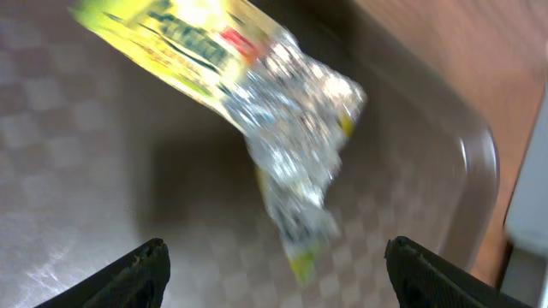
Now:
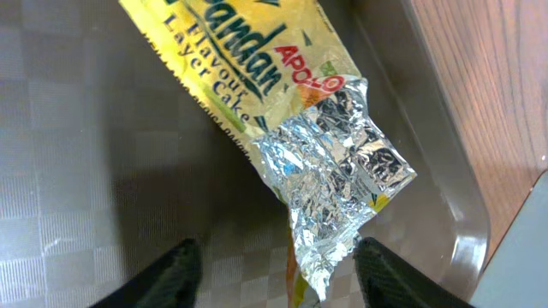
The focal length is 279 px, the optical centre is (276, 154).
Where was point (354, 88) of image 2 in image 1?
[284, 41]
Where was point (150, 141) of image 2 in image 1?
[154, 126]
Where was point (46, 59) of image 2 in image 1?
[77, 90]
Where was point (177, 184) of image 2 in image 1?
[182, 151]
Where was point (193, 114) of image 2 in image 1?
[177, 100]
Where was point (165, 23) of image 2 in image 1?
[136, 43]
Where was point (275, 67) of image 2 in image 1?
[219, 47]
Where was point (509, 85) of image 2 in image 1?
out of view
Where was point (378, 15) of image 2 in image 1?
out of view
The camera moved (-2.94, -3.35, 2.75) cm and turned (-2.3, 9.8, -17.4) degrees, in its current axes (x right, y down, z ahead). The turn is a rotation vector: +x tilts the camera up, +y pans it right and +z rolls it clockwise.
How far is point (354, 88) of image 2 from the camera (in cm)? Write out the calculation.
Match in image 1: (284, 41)
Lens distortion: small
With the camera's turn undone = (284, 41) rotated by (2.3, -9.8, 17.4) degrees = (272, 28)
Disparity in x = 272 - 354 = -82 px
Pixels from centre = 272 - 276 = -4 px
Depth = (focal length · move right - pixels from centre · move ahead) / disparity = (279 · (-2.94) - (-4) · 2.75) / (-82) = (-820.26 - (-11)) / (-82) = -809.26 / (-82) = 9.9 cm
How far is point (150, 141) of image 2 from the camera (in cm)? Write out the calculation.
Match in image 1: (154, 126)
Lens distortion: small
With the camera's turn undone = (154, 126) rotated by (2.3, -9.8, 17.4) degrees = (109, 65)
Disparity in y = 65 - 141 = -76 px
Pixels from centre = 65 - 154 = -89 px
Depth = (focal length · move down - pixels from centre · move ahead) / disparity = (279 · (-3.35) - (-89) · 2.75) / (-76) = (-934.65 - (-244.75)) / (-76) = -689.9 / (-76) = 9.1 cm
